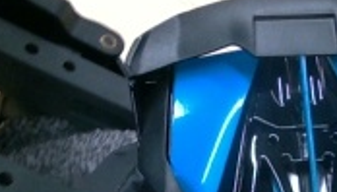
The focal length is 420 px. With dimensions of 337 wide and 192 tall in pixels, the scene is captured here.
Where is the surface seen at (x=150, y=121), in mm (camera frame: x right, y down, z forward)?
(-3, 5, 82)

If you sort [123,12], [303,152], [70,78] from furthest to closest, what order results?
[123,12]
[70,78]
[303,152]

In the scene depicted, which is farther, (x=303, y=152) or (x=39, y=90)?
(x=39, y=90)

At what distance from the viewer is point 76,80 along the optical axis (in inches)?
4.95

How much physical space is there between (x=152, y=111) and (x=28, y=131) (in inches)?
2.55

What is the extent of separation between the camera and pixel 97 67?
131mm

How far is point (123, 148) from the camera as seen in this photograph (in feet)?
0.30

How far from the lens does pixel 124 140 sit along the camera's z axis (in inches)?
5.16

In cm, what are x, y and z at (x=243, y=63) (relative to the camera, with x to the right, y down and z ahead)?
(1.4, -0.6, 7.9)

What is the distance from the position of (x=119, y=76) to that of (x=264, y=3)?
0.210 feet

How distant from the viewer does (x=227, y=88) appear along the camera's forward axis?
7.8 cm

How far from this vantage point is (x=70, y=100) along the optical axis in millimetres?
130

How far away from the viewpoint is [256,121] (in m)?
0.07

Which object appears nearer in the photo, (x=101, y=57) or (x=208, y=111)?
(x=208, y=111)

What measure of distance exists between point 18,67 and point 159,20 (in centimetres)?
18.5

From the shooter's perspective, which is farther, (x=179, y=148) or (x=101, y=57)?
(x=101, y=57)

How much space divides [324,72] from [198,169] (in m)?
0.03

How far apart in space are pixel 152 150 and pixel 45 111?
2.54 inches

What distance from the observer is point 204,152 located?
0.07m

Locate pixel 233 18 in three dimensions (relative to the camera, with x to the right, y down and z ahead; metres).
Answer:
(0.012, -0.014, 0.080)

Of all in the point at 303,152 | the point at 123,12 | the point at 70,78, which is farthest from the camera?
the point at 123,12

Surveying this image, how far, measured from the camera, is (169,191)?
7.5 cm
